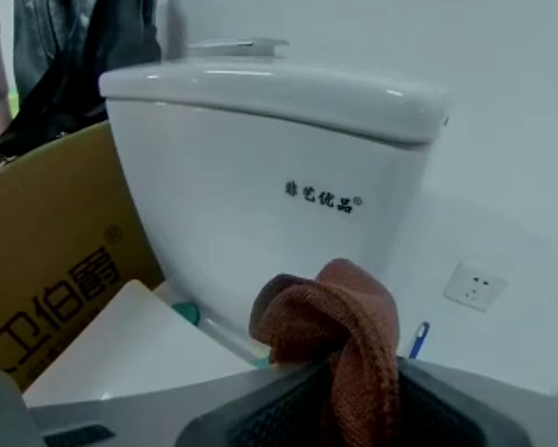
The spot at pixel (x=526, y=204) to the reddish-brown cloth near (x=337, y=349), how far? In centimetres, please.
30.2

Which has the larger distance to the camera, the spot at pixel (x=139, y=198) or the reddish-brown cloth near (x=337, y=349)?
spot at pixel (x=139, y=198)

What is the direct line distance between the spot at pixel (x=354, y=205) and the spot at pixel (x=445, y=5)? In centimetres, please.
25.8

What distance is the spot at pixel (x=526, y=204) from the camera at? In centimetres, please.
21.2

